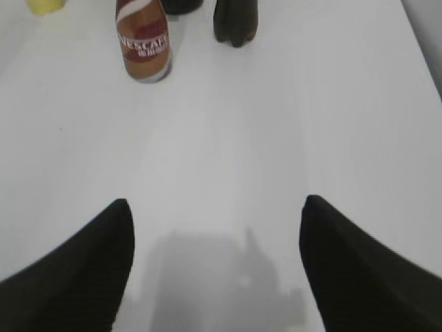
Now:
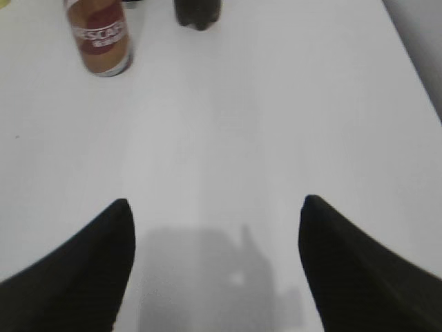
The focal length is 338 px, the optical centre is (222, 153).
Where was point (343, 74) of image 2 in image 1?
[424, 76]
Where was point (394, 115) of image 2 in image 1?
out of view
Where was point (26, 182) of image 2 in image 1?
[83, 134]
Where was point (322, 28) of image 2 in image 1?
[408, 21]
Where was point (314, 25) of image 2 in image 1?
[399, 17]
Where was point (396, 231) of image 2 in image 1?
out of view
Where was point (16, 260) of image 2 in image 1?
[65, 207]
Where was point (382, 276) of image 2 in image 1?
on the gripper
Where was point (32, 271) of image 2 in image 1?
on the gripper
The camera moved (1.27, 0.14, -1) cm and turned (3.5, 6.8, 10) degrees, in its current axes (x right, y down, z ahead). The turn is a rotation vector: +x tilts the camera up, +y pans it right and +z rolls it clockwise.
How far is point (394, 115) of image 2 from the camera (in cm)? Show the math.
Same point in image 1: out of view, so can't triangulate
Depth by eye ~ 37.7 cm
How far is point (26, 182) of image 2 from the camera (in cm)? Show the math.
Same point in image 1: (83, 134)
Lens distortion: small
Without the rotation = (83, 134) rotated by (-3.5, -6.8, -10) degrees = (34, 184)
Disparity in x = 34 - 26 = 8 px, too small to triangulate
Depth by eye ~ 32.1 cm
